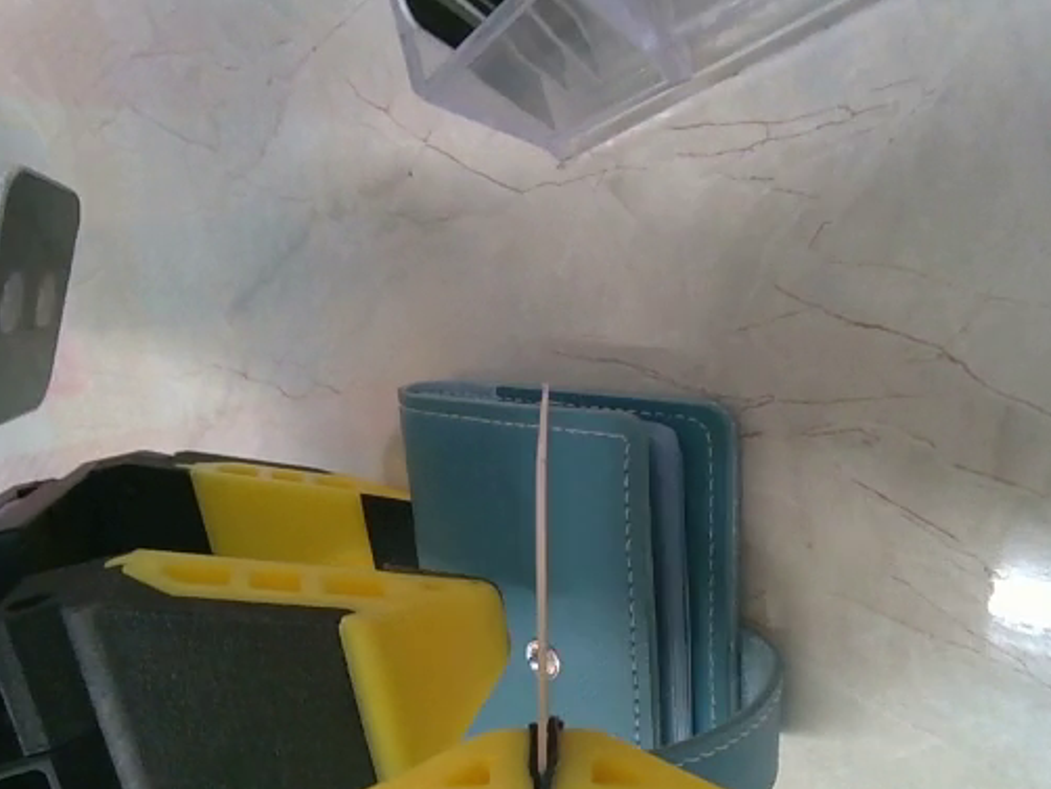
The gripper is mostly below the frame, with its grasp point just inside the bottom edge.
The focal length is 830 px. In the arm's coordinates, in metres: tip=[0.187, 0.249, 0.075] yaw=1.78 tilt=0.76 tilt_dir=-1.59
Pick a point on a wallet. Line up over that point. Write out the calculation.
Wallet: pixel (662, 672)
Spot straight below the gripper: (813, 583)
Offset right in the picture: about -0.020 m
Offset up in the picture: about -0.019 m
Picture right, in the arm's axes = (cos(yaw), sin(yaw)) = (cos(1.78), sin(1.78)) = (-0.208, 0.978)
Picture up, in the arm's axes = (-sin(yaw), cos(yaw)) = (-0.978, -0.208)
Move = offset right * picture right + offset up * picture up = -0.020 * (-0.208, 0.978) + (-0.019) * (-0.978, -0.208) = (0.023, -0.016) m
Goal = tip + move = (0.187, 0.249) + (0.023, -0.016) = (0.210, 0.233) m
Distance to move = sqrt(0.023^2 + (-0.016)^2) = 0.028 m
Already lined up (within 0.02 m)? 0.028 >= 0.02, so no
